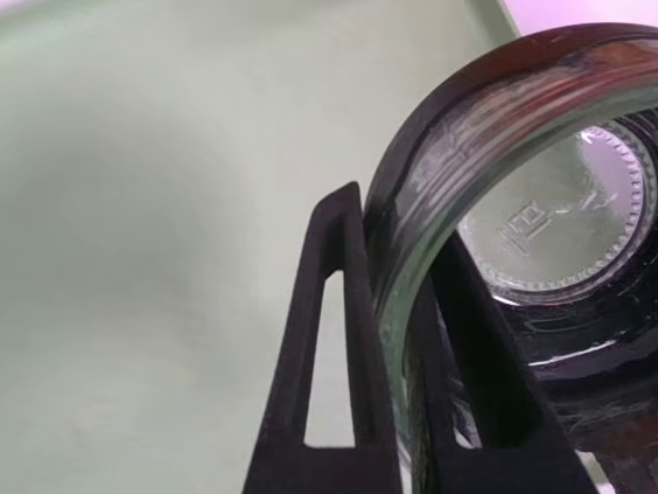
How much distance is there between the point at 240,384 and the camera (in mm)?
275

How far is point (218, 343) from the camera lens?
274mm

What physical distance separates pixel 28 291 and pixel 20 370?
27mm

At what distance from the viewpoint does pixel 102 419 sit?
0.857 feet

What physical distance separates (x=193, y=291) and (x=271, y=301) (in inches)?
1.15

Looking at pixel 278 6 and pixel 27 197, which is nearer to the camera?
pixel 27 197

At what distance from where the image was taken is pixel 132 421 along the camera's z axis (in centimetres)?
26.4

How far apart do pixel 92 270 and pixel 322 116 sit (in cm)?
10.5

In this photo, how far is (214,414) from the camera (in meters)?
0.271

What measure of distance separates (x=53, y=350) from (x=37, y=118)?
0.083 meters

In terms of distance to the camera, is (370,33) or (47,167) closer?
(47,167)

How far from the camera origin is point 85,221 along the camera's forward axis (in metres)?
0.267

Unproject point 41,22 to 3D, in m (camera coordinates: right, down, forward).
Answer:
(-0.105, -0.082, 0.269)

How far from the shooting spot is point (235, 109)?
0.285 m

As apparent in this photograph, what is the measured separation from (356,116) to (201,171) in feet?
0.215

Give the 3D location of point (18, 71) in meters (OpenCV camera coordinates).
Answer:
(-0.112, -0.063, 0.266)

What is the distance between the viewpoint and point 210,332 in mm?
274

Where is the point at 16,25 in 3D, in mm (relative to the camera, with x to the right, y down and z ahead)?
(-112, -80, 266)

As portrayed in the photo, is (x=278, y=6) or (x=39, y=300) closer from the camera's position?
(x=39, y=300)

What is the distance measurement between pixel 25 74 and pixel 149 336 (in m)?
0.105

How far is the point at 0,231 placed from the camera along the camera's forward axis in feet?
0.850
